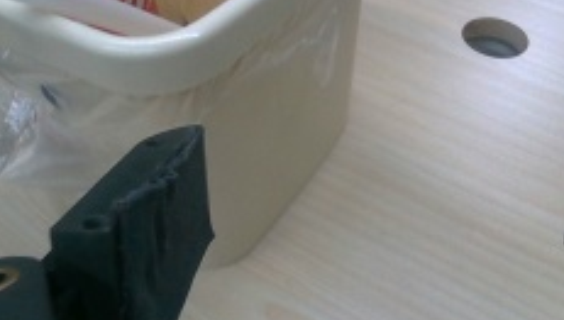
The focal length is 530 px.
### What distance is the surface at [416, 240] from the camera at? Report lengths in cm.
27.6 cm

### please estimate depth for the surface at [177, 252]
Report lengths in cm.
8.5 cm

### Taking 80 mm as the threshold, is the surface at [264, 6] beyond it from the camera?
yes

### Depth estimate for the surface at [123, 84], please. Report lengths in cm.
16.6 cm

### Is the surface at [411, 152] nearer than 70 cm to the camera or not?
yes

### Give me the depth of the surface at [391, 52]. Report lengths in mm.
372 mm

